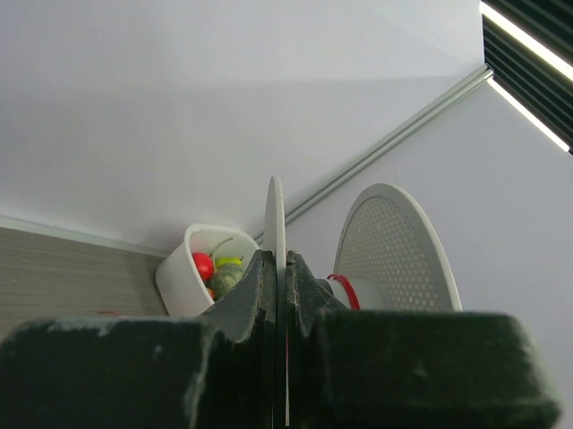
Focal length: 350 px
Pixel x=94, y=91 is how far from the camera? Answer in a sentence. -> Pixel x=94, y=91 sits 54 cm from the camera.
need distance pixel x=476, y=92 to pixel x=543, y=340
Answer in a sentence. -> Taking depth into account, pixel x=476, y=92 and pixel x=543, y=340 are 61 cm apart.
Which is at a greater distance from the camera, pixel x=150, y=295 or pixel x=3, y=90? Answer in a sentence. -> Of pixel x=150, y=295 and pixel x=3, y=90, the more distant from the viewpoint is pixel x=150, y=295.
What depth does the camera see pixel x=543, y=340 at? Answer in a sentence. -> The range from the camera to pixel x=543, y=340 is 72 cm.
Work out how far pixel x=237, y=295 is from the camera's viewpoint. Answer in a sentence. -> The scene depth at pixel x=237, y=295 is 9 cm.
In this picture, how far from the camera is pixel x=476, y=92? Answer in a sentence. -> The distance between the lens and pixel x=476, y=92 is 91 cm.
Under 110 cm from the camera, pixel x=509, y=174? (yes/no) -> Yes.
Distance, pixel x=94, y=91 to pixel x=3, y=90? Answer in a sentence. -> In the real scene, pixel x=94, y=91 and pixel x=3, y=90 are separated by 11 cm, point to point.
